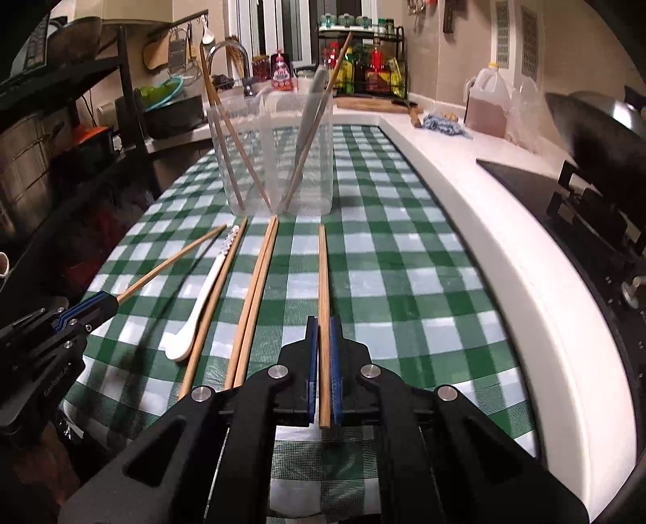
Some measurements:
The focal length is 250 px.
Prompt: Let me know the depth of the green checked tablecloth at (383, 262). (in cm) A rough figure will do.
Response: It's about 25 cm away.

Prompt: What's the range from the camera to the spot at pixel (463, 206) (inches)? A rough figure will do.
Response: Estimated at 10 in.

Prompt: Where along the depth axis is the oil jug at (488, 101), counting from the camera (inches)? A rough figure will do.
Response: Maybe 19 in.

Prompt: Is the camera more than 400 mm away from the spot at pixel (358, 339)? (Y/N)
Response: N.

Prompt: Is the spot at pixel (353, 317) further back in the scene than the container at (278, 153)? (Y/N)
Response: N.

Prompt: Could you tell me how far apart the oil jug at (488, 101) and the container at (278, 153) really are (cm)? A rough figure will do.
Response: The distance is about 69 cm.

